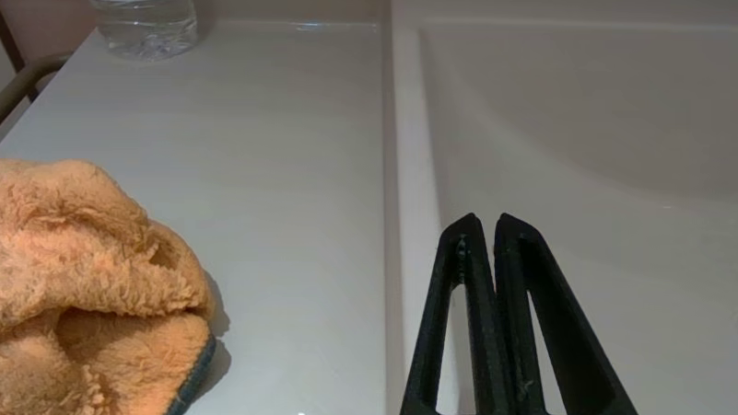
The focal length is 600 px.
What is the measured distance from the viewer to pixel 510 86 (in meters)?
0.404

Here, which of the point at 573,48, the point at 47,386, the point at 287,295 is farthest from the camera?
the point at 573,48

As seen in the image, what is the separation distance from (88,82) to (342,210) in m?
0.236

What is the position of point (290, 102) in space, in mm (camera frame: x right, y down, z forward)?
(-52, -71, 428)

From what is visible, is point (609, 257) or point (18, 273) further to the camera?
point (609, 257)

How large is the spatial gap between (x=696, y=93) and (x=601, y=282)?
0.555 ft

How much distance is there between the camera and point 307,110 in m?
0.419

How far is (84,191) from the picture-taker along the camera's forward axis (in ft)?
0.733

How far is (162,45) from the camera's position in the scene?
19.01 inches

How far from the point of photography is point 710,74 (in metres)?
0.391

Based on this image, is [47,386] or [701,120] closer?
[47,386]

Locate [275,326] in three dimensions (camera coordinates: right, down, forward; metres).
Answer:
(-0.041, 0.054, 0.272)

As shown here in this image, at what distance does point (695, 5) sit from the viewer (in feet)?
1.338

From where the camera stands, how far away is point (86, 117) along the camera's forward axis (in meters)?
0.419

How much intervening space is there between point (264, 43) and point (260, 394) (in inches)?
12.97

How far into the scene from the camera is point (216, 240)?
31.9 centimetres

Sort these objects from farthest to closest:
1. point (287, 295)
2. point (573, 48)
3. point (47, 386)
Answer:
point (573, 48) → point (287, 295) → point (47, 386)

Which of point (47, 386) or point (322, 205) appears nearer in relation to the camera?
point (47, 386)

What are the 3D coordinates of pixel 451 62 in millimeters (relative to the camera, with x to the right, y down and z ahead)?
(55, -95, 400)

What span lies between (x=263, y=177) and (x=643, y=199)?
0.814ft

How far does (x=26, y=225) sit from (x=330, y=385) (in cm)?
12.3

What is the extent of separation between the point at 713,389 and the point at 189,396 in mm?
237

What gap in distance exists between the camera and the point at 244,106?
42.4cm
